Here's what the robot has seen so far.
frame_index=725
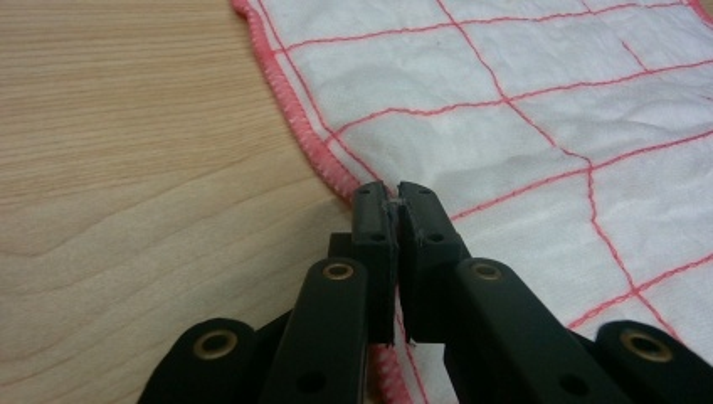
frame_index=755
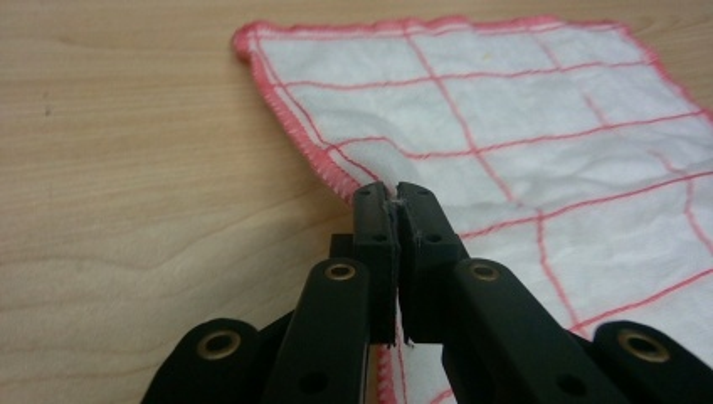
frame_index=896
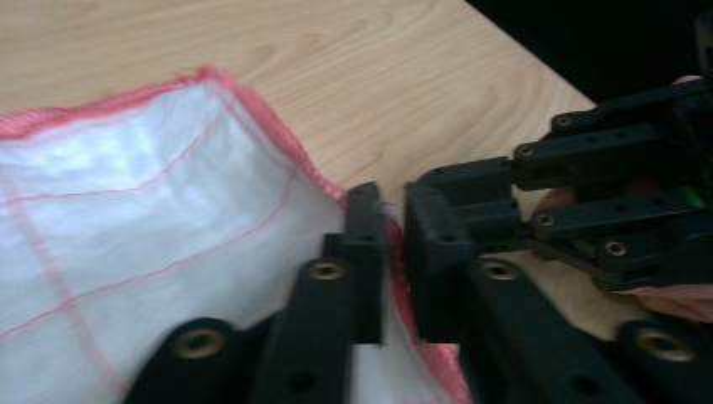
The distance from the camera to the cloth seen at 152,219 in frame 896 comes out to 140 mm.
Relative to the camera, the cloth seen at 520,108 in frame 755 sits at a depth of 197 mm.
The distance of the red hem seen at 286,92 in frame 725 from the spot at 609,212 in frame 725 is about 128 mm.
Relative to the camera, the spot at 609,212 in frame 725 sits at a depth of 136 mm.
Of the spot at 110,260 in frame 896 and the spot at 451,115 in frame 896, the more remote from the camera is the spot at 451,115 in frame 896.
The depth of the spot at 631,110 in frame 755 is 220 mm.
